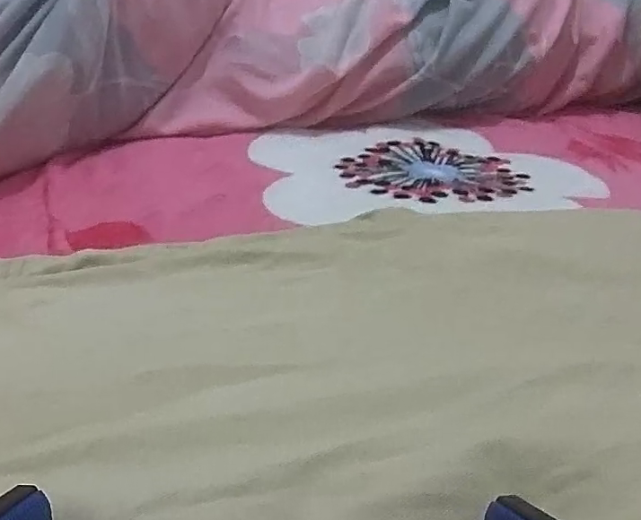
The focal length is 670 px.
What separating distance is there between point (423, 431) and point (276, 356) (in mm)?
59

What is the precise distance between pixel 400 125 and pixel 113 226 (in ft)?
0.880

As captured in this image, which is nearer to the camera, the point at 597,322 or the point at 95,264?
the point at 597,322

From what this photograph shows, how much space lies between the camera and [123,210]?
0.399 metres

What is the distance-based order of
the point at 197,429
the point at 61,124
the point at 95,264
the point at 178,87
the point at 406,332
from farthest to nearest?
the point at 178,87
the point at 61,124
the point at 95,264
the point at 406,332
the point at 197,429

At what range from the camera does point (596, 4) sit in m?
0.616

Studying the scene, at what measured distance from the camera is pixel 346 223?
313mm

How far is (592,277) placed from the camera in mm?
271

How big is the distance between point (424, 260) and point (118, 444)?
157 millimetres

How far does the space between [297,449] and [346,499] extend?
0.079 feet

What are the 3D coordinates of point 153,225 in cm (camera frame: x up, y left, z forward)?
(2.1, 9.5, 38.0)

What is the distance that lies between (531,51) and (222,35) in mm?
265

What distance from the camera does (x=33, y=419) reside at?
0.181 meters

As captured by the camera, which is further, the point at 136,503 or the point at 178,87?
the point at 178,87

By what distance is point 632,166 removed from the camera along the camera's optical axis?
0.504 meters

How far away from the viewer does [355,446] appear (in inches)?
6.82

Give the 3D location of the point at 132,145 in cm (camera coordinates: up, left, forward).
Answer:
(8.9, 14.0, 49.5)

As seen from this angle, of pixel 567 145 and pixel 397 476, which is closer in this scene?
pixel 397 476

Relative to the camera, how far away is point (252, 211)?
0.398 m

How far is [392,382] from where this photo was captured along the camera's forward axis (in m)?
0.206

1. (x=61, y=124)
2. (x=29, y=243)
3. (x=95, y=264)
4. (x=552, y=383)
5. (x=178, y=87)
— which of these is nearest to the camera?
(x=552, y=383)

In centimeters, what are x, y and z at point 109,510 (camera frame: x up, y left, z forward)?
(-5.8, 4.9, 14.5)

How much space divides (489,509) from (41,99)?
39.8cm
